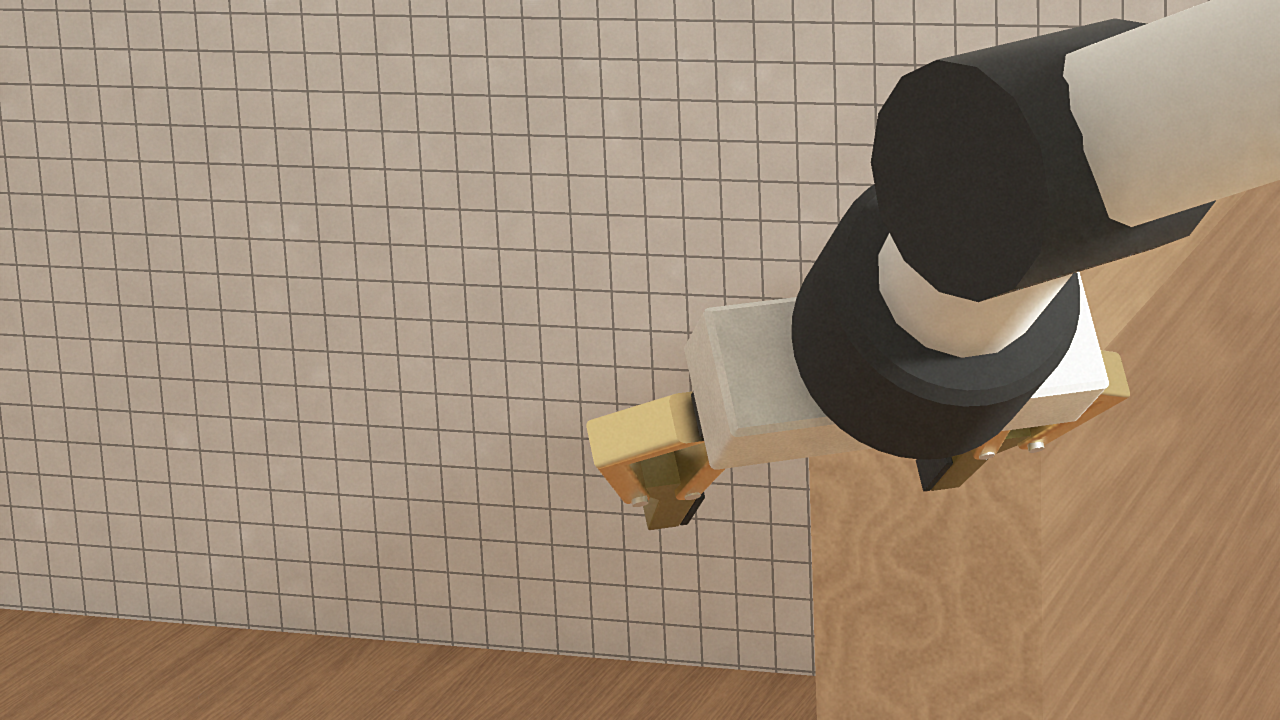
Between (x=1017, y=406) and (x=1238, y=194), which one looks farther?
(x=1238, y=194)

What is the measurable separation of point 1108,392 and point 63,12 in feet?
7.25

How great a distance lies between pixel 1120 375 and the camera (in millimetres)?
855

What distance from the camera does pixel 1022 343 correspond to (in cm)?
75.1

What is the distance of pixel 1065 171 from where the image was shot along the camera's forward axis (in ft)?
2.15

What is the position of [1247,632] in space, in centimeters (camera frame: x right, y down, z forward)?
(40.3, 18.1, 206.0)

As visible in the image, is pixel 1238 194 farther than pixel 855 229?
Yes

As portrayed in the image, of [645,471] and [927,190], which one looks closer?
[927,190]

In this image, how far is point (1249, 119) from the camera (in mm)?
635

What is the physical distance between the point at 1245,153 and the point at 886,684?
3.256ft

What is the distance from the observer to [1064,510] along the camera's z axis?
159.2cm

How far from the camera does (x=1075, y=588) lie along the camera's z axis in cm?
162.5

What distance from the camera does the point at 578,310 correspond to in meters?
2.85

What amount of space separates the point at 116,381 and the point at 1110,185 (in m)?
2.44

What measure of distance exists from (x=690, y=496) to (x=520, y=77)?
1977 millimetres

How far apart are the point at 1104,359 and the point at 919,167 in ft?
0.62

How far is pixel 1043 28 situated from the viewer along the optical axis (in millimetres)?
2641

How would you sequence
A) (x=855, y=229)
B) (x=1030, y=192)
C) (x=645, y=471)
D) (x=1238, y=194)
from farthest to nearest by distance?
(x=1238, y=194)
(x=645, y=471)
(x=855, y=229)
(x=1030, y=192)

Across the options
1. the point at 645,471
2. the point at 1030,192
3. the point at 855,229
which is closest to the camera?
the point at 1030,192

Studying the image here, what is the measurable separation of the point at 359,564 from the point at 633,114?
543mm

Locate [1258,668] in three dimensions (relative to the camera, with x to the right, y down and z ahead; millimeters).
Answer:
(419, 209, 2104)

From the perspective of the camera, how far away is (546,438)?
2.90 m

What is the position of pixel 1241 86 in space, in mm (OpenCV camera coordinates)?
(123, -56, 633)
